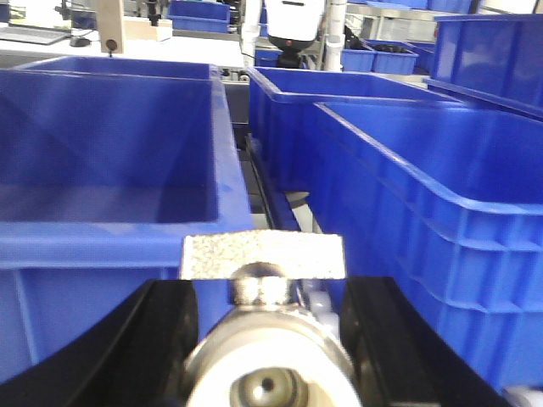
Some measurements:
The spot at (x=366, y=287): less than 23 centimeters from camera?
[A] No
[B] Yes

B

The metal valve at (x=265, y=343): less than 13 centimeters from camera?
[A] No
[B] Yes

B

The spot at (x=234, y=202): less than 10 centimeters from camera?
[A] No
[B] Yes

A

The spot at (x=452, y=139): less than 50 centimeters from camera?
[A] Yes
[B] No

B

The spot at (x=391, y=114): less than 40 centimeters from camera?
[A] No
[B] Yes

A

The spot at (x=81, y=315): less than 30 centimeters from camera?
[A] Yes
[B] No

A

